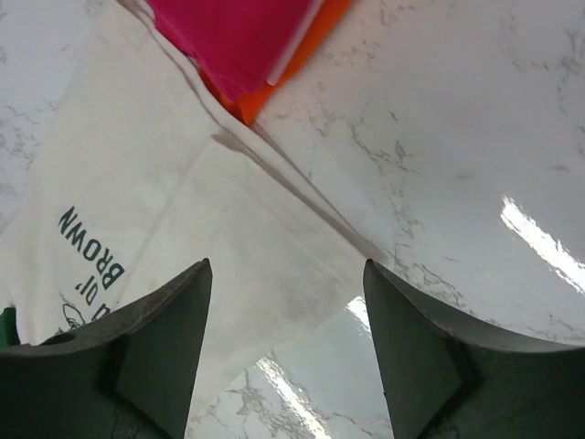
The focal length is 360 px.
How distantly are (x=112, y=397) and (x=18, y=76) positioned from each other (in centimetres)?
46.0

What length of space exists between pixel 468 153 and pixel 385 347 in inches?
5.52

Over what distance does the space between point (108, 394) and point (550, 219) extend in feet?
0.716

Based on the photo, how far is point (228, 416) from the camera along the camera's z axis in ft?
0.993

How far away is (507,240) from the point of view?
0.661 feet

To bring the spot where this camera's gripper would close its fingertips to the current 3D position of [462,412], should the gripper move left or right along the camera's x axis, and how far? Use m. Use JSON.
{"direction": "right", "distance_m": 0.034}

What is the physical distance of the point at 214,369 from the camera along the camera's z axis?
0.999ft

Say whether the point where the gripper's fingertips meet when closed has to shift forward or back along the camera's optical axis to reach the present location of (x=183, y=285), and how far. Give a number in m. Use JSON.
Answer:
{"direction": "back", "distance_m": 0.035}

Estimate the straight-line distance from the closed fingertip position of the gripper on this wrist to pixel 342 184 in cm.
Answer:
10.8

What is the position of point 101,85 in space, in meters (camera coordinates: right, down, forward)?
(-0.178, -0.127, 0.333)

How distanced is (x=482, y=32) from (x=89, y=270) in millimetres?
388

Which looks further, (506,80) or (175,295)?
(506,80)

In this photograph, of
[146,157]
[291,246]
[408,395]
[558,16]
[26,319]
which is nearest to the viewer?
[408,395]

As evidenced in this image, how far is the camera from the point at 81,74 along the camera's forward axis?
34.4cm

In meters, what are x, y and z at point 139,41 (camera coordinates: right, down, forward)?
(-0.132, -0.155, 0.308)

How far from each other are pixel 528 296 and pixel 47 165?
0.448 metres

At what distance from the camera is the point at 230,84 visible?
200 millimetres

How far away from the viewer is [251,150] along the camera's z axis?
0.269m

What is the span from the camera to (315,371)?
26.3cm

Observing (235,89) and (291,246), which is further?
(291,246)

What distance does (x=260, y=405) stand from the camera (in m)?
0.288

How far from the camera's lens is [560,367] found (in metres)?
0.044

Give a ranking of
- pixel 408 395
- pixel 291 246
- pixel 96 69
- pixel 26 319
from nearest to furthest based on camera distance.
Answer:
pixel 408 395
pixel 291 246
pixel 96 69
pixel 26 319

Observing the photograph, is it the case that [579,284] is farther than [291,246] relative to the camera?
No

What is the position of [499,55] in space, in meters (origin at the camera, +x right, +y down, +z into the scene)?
(0.115, -0.091, 0.195)

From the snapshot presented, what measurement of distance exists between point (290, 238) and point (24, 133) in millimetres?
344

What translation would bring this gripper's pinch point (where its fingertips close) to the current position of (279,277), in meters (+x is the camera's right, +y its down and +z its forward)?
(-0.007, 0.022, 0.119)
